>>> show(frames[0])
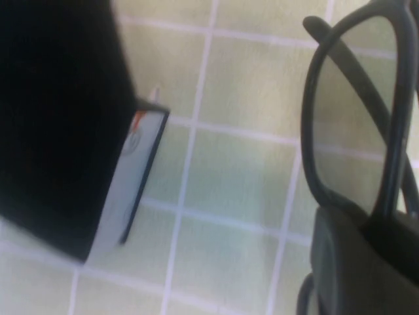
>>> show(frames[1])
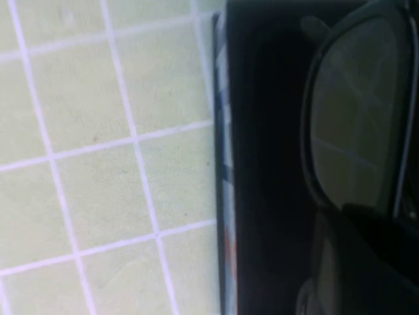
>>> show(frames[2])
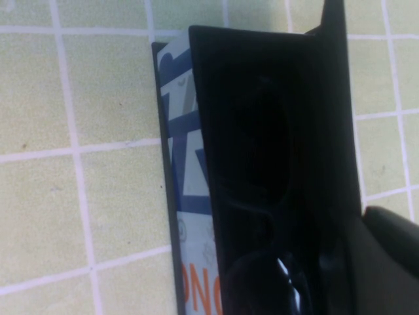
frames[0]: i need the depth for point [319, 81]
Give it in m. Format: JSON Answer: {"answer_m": 0.167}
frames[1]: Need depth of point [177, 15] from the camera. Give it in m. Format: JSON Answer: {"answer_m": 0.183}
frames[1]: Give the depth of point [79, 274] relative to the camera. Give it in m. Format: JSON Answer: {"answer_m": 0.197}
